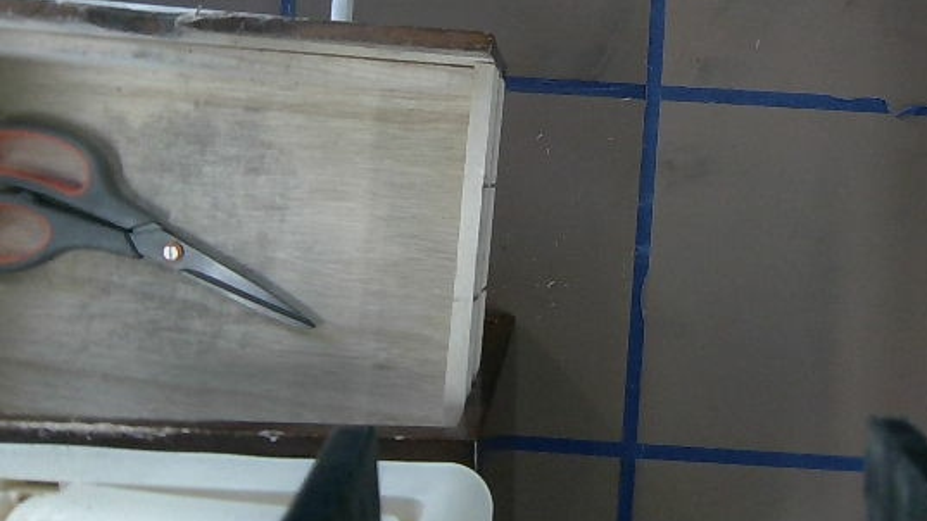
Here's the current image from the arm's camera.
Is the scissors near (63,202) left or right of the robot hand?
left
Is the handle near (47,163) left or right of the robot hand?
left
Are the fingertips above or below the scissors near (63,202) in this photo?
below
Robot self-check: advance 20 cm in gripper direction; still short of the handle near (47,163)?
yes
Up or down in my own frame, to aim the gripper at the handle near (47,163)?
up
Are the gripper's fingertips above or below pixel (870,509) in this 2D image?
above
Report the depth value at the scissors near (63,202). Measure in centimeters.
41.0 cm
